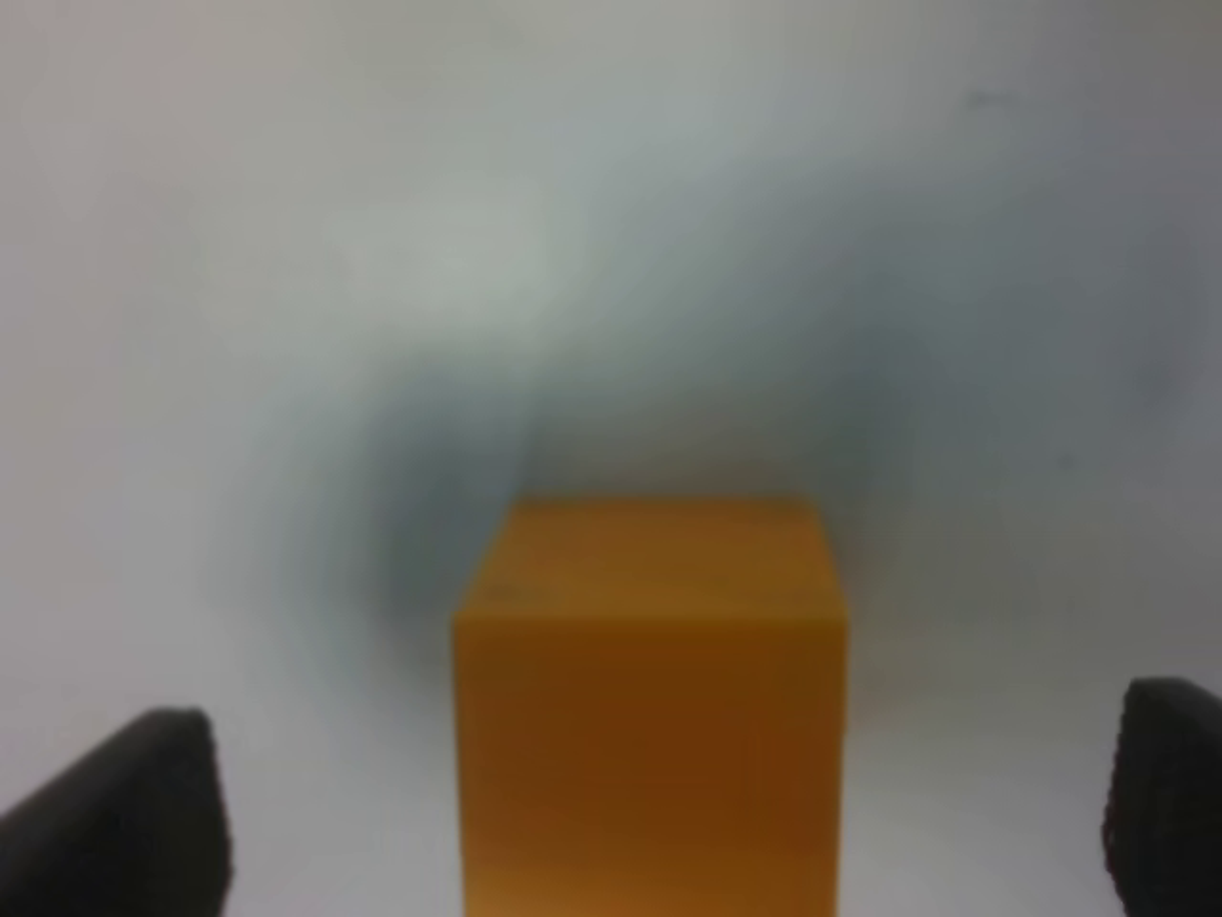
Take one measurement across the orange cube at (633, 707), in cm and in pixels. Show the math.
Physical size ~ 3.9 cm
Edge pixels: (455, 707), (846, 707)
Size in the image = 846 - 455 = 391 px
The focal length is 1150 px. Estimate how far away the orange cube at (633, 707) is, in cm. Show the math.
Distance = focal length * physical size / size in the image = 1150 * 3.9 / 391 = 11.5 cm
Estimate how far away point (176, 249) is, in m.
0.15
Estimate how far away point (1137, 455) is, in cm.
14.2
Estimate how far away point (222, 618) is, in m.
0.16
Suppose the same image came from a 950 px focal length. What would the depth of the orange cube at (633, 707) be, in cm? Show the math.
Distance = focal length * physical size / size in the image = 950 * 3.9 / 391 = 9.5 cm
